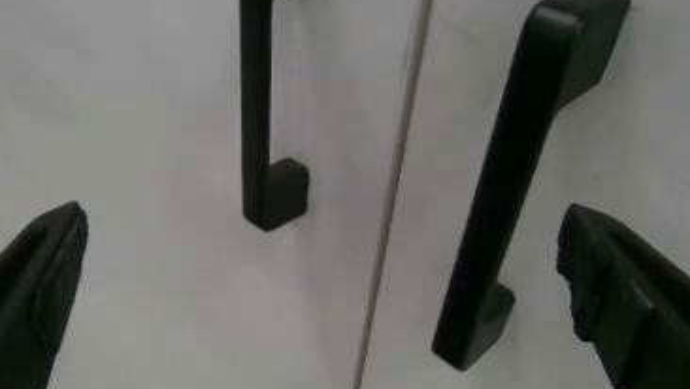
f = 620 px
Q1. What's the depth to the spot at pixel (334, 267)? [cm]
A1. 21.5

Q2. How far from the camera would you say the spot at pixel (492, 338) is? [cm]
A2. 17.5

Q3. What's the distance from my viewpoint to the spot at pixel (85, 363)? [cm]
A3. 50.0

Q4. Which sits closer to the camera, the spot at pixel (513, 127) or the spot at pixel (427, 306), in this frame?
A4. spot at pixel (513, 127)

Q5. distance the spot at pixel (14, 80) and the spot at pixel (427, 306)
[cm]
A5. 29.5

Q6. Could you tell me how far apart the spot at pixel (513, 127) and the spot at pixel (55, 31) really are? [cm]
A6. 24.6

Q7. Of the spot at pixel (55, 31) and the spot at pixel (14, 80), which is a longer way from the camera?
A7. spot at pixel (14, 80)

